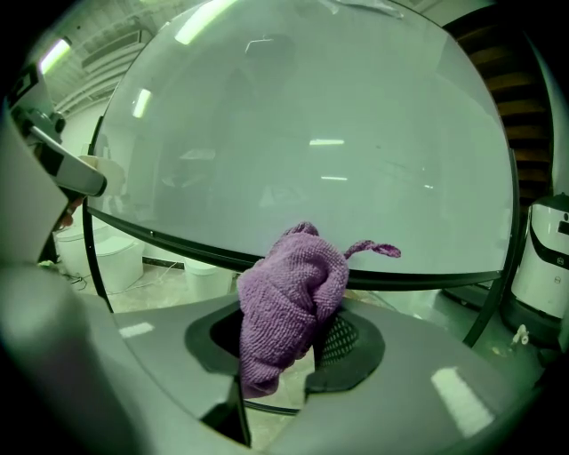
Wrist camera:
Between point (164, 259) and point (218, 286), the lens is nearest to point (218, 286).
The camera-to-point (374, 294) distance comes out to 0.876 m.
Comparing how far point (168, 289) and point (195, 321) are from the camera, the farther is point (168, 289).
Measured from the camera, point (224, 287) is 0.960 m away.
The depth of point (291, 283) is 0.066 m.
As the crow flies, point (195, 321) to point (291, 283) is 0.050 m.
